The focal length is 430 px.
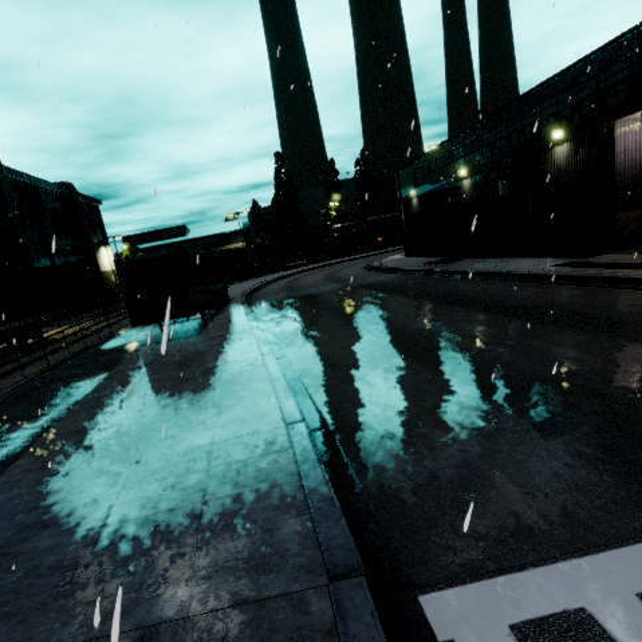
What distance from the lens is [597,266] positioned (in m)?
16.9

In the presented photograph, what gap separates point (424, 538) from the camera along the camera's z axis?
4323 millimetres

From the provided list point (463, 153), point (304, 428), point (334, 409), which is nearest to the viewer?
point (304, 428)

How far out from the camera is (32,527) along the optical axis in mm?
5180

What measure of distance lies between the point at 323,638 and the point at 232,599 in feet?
3.04

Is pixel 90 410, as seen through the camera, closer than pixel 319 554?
No

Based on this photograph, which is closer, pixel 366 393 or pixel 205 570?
pixel 205 570

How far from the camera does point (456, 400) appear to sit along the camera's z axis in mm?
7652

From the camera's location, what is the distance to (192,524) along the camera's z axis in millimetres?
4714

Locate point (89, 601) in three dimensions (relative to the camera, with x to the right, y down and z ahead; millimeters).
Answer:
(-2198, 2662, 3752)

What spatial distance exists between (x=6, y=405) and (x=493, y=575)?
14.5m

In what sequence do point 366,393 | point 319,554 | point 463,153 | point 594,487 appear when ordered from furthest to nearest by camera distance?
point 463,153
point 366,393
point 594,487
point 319,554

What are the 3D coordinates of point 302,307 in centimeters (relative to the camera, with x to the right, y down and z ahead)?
(-105, -61, 2298)

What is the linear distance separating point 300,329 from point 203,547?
12851 millimetres

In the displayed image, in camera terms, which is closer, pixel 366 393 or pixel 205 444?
pixel 205 444

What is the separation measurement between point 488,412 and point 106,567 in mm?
5765

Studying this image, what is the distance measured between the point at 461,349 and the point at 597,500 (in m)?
6.24

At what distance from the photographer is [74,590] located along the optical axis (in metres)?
3.92

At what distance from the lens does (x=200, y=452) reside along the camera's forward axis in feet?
21.7

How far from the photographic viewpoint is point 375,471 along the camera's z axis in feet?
18.8

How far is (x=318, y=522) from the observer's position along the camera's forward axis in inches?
173

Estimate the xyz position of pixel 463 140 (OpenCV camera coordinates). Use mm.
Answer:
(8971, -11372, 28918)

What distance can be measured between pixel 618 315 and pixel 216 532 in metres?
11.1
